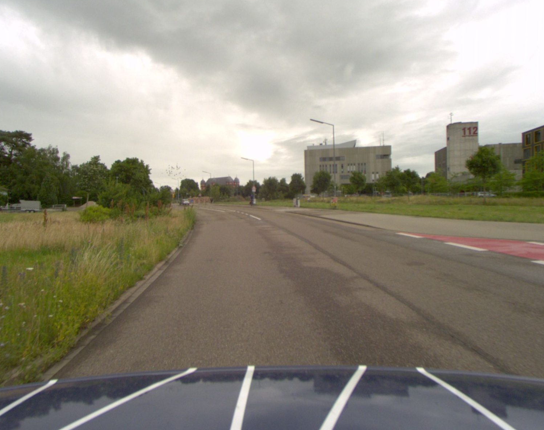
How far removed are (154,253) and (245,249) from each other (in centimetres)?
334

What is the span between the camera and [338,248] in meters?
10.6

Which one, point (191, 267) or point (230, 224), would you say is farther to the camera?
point (230, 224)

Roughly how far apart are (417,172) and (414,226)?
106ft

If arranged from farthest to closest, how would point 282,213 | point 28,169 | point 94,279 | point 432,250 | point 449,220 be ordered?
point 28,169, point 282,213, point 449,220, point 432,250, point 94,279

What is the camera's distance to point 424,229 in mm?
14602

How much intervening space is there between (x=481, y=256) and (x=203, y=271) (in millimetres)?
6760

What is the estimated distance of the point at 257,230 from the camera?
16592 millimetres

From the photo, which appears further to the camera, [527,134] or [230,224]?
[527,134]

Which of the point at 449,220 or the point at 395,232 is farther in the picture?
the point at 449,220

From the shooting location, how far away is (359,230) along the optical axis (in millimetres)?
15212

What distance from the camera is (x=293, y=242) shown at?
12139mm

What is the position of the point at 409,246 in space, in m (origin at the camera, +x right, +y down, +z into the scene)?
(4.18, 0.97, 10.53)

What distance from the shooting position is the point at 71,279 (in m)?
5.25

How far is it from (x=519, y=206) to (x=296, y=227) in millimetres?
23406

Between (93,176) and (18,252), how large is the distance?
22.8 metres

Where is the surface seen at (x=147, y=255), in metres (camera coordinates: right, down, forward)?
(-3.15, 1.01, 8.12)

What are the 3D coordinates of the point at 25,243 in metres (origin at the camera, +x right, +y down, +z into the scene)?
(-6.94, 0.79, 8.84)

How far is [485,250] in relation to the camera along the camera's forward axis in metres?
9.44

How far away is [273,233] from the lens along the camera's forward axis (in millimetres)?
15235

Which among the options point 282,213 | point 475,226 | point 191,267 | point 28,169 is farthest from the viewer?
point 28,169

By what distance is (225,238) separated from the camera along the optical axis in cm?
1407

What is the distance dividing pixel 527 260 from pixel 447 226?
23.9 feet
